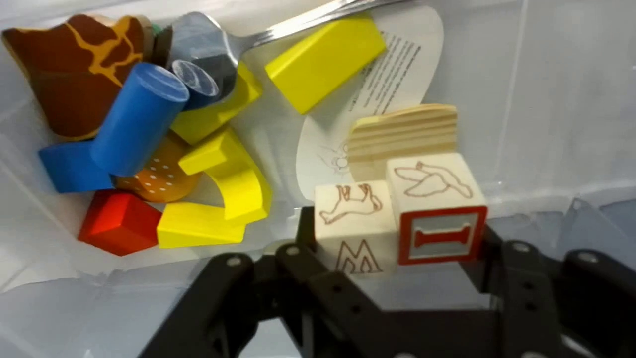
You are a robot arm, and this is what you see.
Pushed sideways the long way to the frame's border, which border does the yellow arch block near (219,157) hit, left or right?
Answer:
right
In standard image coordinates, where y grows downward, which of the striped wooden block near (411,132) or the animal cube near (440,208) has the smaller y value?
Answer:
the striped wooden block
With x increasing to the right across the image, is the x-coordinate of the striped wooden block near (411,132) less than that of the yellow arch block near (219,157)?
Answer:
no
